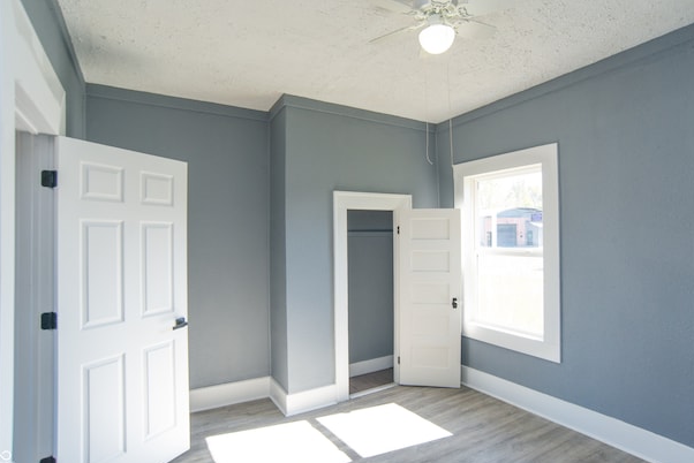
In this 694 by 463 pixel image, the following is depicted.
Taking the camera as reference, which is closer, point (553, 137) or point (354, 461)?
point (354, 461)

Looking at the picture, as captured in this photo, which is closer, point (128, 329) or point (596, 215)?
point (128, 329)

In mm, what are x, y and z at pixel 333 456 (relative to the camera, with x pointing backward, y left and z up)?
(-2598, 95, -1635)

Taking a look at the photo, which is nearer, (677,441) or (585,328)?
(677,441)

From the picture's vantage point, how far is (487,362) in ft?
11.9

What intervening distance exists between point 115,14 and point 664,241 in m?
3.79

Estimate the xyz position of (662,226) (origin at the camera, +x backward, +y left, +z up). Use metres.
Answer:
(-2.41, -2.15, 0.04)

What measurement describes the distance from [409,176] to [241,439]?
3.02 metres

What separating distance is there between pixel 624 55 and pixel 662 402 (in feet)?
8.02

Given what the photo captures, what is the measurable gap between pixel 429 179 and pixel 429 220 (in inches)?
24.9

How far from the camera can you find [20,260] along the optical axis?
190 cm

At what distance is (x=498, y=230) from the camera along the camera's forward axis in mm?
3635

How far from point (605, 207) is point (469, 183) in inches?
54.8

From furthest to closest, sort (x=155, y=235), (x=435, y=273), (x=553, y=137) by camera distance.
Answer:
(x=435, y=273), (x=553, y=137), (x=155, y=235)

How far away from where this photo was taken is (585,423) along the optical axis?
9.23 feet

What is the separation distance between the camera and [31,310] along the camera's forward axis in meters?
1.92

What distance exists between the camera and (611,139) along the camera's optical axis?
2679 mm

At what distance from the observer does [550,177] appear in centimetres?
307

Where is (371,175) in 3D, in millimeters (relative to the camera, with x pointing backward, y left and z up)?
(-3801, -269, 604)

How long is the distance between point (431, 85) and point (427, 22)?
1242mm

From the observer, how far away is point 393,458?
2557mm

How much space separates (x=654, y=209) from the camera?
2445 mm

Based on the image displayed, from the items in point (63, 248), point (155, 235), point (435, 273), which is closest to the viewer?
point (63, 248)
